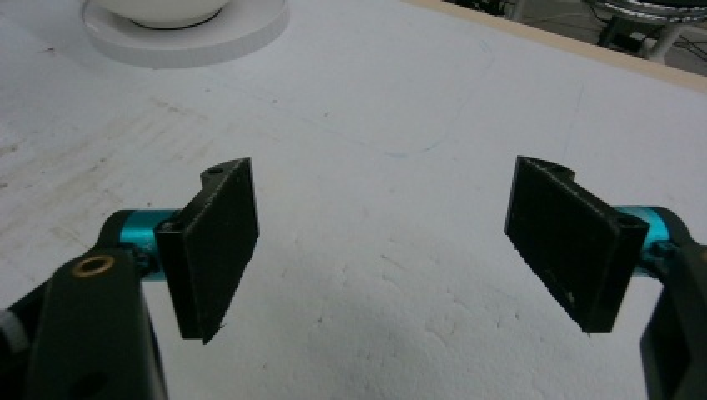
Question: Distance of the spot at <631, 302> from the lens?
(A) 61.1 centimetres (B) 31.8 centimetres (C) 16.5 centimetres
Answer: C

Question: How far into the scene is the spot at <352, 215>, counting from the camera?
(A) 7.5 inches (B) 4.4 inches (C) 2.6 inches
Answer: A

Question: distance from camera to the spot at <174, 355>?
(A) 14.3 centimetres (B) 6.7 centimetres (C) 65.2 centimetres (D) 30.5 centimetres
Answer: A

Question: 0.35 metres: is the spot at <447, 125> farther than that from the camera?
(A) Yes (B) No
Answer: B

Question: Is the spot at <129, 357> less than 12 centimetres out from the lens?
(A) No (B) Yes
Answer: B

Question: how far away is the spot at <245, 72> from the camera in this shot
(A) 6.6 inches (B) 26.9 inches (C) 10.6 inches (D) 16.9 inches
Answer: C

